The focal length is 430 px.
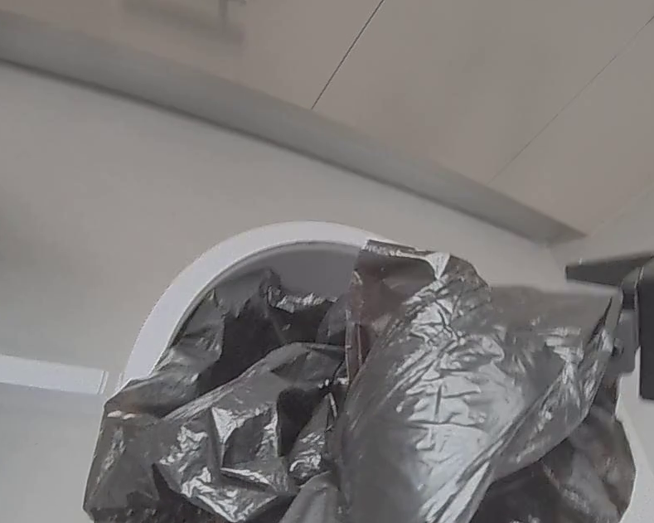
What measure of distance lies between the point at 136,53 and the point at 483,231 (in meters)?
0.76

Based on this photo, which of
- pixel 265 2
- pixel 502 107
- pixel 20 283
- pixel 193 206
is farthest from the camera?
pixel 502 107

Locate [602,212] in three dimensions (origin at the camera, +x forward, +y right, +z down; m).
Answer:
(0.897, 0.648, -0.115)

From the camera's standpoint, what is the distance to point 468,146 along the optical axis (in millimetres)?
686

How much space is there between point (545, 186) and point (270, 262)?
76.7cm

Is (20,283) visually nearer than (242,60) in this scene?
Yes

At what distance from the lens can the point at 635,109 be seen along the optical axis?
2.134 ft

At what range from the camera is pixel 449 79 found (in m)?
0.58

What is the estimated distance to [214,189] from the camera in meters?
0.56

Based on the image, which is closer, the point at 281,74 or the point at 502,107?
the point at 281,74

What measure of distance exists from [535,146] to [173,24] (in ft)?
2.01

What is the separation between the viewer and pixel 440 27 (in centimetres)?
50.7

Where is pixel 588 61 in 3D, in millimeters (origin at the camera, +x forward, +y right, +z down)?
(564, 405, -312)

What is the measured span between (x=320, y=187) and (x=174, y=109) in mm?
259

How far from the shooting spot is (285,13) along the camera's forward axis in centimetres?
46.9

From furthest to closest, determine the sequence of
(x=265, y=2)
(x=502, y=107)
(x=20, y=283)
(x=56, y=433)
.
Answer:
(x=502, y=107) → (x=265, y=2) → (x=20, y=283) → (x=56, y=433)

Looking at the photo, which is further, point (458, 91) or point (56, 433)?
point (458, 91)

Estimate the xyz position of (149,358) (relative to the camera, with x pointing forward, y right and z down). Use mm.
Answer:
(138, -60, 33)

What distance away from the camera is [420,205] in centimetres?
83.1

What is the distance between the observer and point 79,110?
1.692 feet

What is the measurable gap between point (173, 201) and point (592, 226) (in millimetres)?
939

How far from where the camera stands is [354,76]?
1.817 ft

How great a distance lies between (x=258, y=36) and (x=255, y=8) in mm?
36
